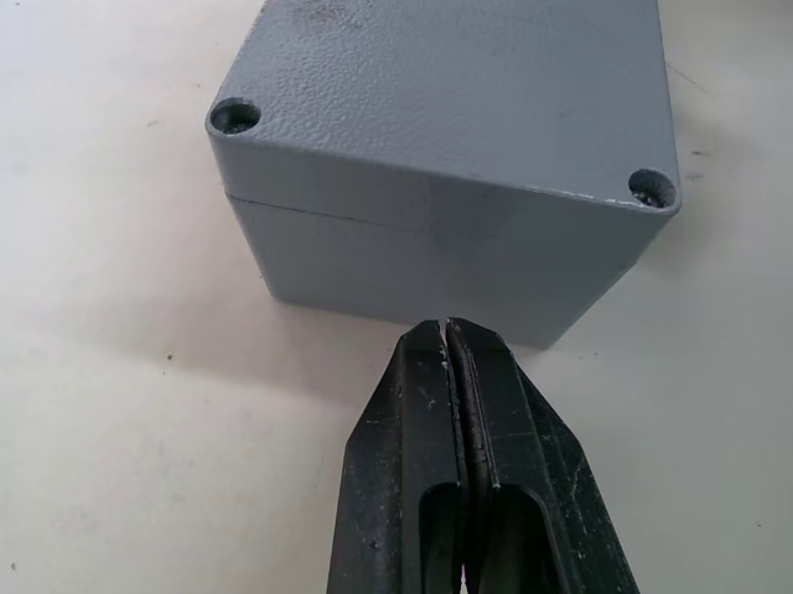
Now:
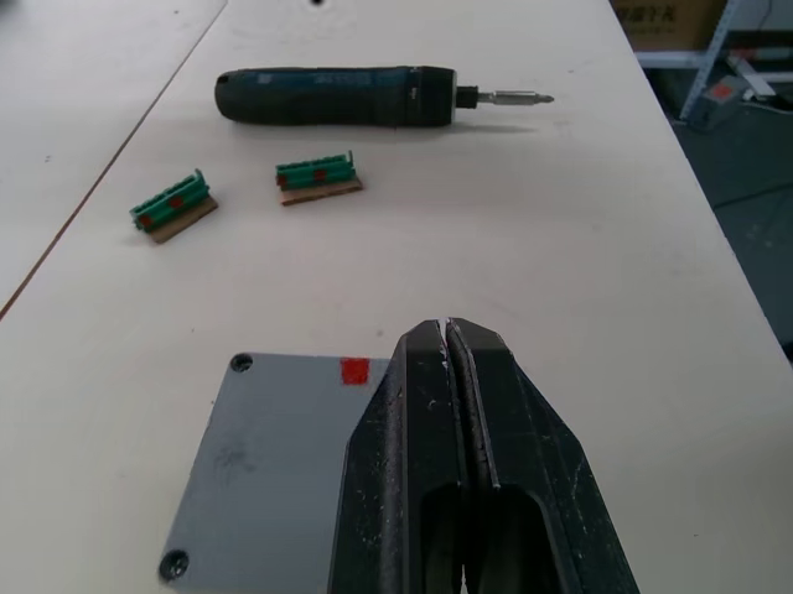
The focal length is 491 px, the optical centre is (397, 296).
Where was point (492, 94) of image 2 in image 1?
out of view
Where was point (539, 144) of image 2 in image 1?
out of view
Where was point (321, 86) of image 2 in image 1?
out of view
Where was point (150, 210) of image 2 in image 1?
out of view
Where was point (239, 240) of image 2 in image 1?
out of view
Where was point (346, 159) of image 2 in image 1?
out of view
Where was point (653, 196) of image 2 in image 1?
out of view
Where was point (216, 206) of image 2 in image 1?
out of view
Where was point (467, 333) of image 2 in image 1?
on the gripper
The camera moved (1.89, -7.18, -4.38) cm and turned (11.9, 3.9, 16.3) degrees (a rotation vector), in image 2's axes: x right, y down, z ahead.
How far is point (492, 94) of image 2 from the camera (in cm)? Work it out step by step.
Match in image 1: out of view, so can't triangulate
Depth ≈ 33.7 cm
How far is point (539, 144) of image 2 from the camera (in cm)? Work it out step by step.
Match in image 1: out of view, so can't triangulate
Depth ≈ 32.9 cm
